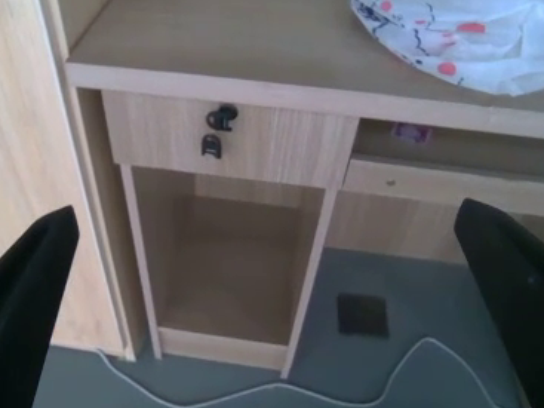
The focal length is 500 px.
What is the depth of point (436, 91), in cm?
50.3
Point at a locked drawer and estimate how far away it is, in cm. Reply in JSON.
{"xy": [175, 134], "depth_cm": 57.7}
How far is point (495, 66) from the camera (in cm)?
48.2
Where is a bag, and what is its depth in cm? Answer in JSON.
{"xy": [497, 37], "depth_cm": 49.5}
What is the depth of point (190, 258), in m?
1.053
